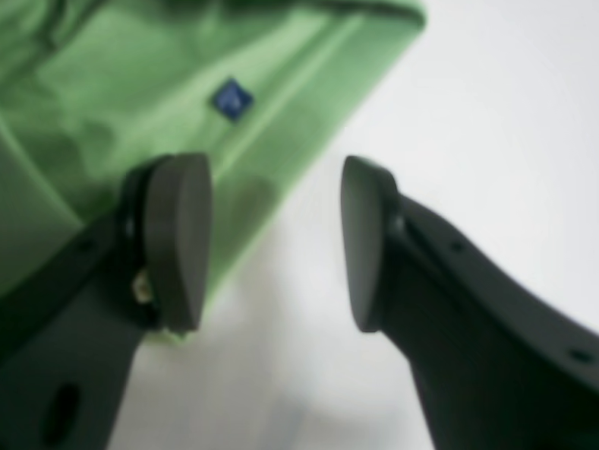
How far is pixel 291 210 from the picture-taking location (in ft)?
0.509

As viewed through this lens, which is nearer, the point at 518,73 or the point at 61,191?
the point at 61,191

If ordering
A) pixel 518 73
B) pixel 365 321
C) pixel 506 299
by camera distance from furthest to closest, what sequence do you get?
pixel 518 73 > pixel 365 321 > pixel 506 299

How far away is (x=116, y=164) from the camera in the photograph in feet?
0.457

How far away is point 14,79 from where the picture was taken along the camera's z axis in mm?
130

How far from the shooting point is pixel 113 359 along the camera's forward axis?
0.262 ft

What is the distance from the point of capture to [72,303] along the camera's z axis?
6.6cm

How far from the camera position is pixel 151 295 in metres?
0.088

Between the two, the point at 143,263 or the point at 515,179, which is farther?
the point at 515,179

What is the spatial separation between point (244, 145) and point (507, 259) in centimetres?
10.9

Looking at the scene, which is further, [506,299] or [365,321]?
[365,321]

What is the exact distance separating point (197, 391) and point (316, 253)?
0.063 meters

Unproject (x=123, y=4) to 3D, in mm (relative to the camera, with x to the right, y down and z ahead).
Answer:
(-61, -76, 137)

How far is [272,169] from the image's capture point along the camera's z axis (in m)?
0.153

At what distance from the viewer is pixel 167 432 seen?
13.7cm

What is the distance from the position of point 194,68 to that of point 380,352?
0.123 meters

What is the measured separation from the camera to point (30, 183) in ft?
0.362

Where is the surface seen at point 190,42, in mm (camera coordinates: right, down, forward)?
(-43, -71, 156)

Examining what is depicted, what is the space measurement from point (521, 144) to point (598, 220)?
4.2cm

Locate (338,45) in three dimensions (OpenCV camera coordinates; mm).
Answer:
(15, -71, 164)

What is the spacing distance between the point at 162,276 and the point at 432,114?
13.6 cm

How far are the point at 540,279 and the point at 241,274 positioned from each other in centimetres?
11.2

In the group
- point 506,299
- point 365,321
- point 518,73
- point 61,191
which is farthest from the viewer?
point 518,73
